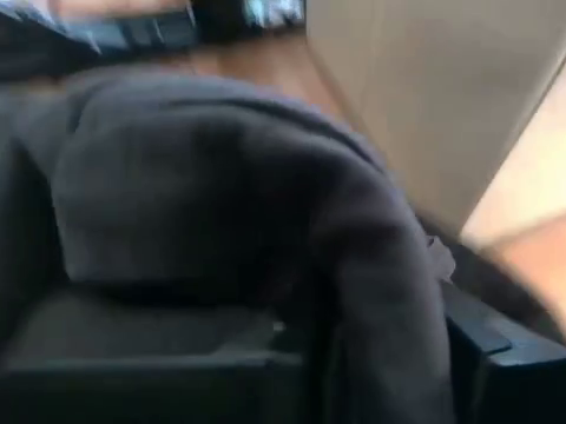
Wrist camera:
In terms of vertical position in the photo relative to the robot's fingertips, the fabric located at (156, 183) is further up.
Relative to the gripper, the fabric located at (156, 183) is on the left.
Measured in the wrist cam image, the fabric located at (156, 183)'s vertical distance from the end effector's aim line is 2.6 centimetres up.
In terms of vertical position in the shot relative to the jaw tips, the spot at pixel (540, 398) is further down.
